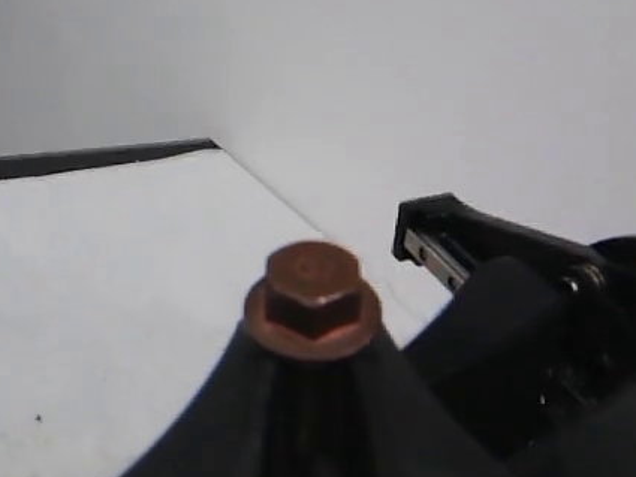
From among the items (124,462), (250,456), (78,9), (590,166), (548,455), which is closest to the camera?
(250,456)

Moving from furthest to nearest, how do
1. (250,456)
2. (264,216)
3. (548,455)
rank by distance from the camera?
(264,216) → (548,455) → (250,456)

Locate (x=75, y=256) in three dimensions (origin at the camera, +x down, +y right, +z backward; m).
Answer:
(0.015, -0.205, -0.623)

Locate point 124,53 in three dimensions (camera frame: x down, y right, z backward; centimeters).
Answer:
(-26.2, -27.3, -102.1)

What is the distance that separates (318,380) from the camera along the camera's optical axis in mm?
99

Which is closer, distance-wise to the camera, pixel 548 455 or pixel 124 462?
pixel 548 455

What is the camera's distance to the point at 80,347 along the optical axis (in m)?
0.547

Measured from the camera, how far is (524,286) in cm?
16.8

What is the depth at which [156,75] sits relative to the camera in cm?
100.0

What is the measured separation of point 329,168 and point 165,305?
0.321 m

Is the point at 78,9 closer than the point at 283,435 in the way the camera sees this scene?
No

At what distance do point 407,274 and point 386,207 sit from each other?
0.081 meters

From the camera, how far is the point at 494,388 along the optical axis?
16.2cm

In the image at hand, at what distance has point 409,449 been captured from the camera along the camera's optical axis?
0.267 feet

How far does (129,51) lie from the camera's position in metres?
1.017

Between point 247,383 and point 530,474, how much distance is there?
0.066 metres

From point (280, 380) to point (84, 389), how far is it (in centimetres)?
45.4

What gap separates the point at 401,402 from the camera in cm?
9.1

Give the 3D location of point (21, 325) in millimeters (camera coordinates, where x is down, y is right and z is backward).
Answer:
(62, -213, -535)

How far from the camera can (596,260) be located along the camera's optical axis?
180 mm

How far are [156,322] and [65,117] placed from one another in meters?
0.620

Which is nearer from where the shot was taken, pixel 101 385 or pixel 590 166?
pixel 101 385

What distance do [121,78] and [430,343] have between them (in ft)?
3.148
